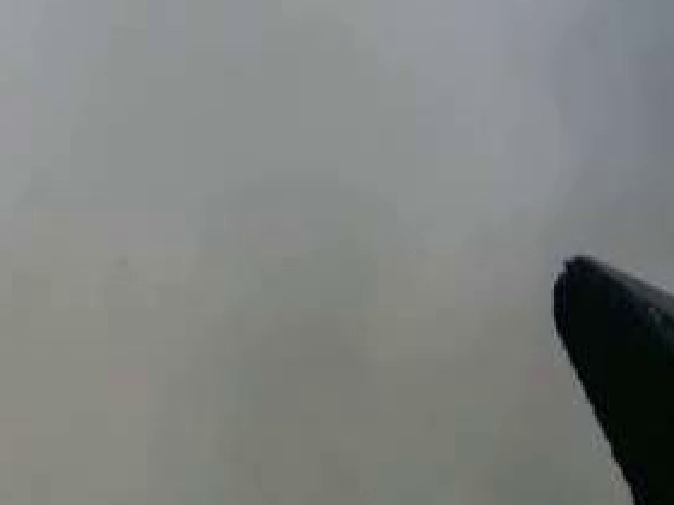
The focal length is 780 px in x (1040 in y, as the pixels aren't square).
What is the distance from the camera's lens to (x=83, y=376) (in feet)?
1.610

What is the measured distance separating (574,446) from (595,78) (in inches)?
6.73

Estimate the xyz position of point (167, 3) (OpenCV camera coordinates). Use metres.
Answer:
(-0.103, -0.113, 0.466)

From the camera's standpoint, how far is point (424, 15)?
0.482 meters

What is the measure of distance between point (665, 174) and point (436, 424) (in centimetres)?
17.4

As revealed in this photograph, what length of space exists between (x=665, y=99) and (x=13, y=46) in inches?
15.37

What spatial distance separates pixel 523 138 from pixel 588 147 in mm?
38

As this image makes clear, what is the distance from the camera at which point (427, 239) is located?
50.1 centimetres

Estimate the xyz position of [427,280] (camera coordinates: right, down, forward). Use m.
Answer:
(0.053, 0.013, 0.504)

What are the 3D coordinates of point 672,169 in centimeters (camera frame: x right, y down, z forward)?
(19.3, -3.6, 51.0)

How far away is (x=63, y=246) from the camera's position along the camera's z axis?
1.569 ft

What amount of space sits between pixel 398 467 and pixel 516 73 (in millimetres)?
196

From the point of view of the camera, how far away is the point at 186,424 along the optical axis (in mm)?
502

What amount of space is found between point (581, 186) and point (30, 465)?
1.223ft

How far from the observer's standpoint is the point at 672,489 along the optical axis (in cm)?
10.9

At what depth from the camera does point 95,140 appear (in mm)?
472

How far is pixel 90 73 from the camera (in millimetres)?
466

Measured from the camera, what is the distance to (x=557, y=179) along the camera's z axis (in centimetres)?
50.4
